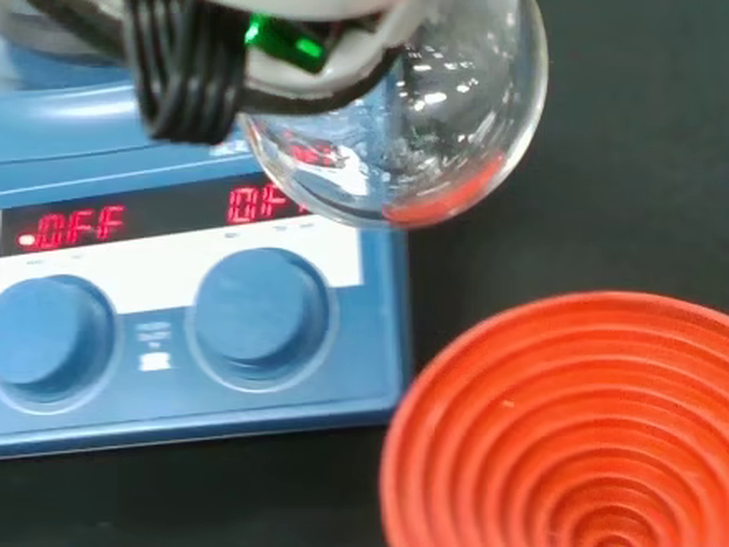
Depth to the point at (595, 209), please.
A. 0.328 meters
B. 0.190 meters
A
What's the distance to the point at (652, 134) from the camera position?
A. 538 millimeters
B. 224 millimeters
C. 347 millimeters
C
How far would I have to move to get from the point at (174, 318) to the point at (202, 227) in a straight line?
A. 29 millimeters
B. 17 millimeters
A
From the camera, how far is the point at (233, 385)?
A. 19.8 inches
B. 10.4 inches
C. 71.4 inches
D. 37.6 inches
B
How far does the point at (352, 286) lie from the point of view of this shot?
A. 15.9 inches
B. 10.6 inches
B
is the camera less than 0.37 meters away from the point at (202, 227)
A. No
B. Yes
B
